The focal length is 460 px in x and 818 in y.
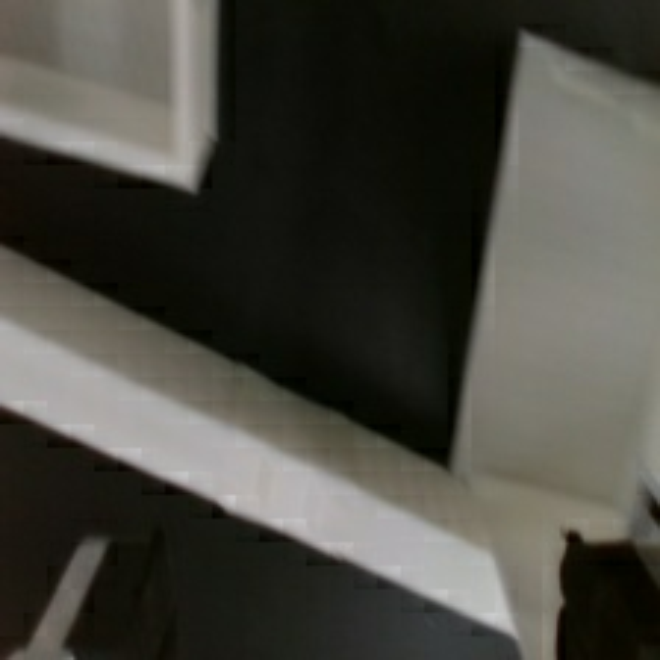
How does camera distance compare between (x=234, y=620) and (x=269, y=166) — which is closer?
(x=269, y=166)

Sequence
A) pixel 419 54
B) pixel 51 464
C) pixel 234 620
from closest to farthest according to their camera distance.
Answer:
1. pixel 419 54
2. pixel 51 464
3. pixel 234 620

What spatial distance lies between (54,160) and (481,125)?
158 mm

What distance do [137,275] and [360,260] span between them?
87 mm

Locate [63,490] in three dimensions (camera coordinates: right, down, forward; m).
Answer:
(-0.116, 0.040, 0.201)

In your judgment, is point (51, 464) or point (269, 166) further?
point (51, 464)

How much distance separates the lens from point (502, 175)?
17.6cm

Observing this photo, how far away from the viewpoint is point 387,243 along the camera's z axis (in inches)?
7.16

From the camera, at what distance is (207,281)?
0.184 m

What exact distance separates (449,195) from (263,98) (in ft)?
0.239

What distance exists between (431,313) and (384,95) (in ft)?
0.171

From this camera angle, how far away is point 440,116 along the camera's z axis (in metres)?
0.172

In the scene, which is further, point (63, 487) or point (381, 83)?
point (63, 487)

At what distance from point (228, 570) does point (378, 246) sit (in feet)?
0.356

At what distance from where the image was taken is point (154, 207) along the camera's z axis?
6.98 inches

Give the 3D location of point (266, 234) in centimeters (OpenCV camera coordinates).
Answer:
(-2.6, -2.0, 18.1)

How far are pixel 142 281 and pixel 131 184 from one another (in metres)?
0.021

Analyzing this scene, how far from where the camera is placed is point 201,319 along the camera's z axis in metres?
0.186

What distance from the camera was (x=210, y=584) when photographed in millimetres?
215

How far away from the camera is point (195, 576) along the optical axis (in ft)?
0.701

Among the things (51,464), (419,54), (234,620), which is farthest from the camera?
(234,620)

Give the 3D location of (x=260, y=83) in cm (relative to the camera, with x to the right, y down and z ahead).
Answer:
(-2.7, -4.9, 17.0)

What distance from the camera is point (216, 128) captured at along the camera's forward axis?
172 millimetres
